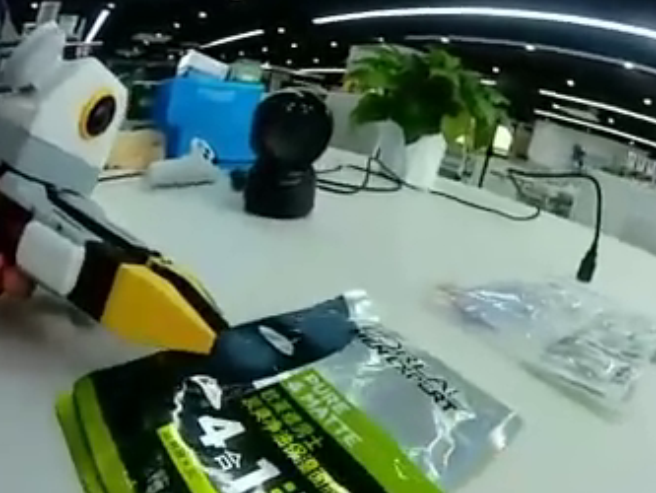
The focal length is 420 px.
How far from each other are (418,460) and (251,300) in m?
0.154

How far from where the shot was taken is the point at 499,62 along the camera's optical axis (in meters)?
4.960

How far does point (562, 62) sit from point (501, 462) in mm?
5702

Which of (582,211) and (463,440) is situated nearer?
(463,440)

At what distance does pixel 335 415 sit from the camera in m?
0.146

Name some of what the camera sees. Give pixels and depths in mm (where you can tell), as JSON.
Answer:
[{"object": "potted plant", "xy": [422, 83], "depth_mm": 775}, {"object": "cable", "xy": [588, 265]}]

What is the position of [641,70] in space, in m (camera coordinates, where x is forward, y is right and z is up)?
(3.571, 3.396, 2.294)

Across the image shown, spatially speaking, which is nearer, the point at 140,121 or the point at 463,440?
the point at 463,440

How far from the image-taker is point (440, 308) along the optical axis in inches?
10.95

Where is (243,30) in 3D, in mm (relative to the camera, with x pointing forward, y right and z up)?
(6008, -1573, 3438)

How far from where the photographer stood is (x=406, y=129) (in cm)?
83.4

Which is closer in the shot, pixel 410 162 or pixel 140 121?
pixel 140 121

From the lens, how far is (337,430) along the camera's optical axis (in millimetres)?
139

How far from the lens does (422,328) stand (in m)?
0.247

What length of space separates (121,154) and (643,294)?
0.794 m

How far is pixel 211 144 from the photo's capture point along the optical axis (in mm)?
667

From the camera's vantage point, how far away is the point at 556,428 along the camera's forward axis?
0.158m

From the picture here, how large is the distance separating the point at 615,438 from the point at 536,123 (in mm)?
5546
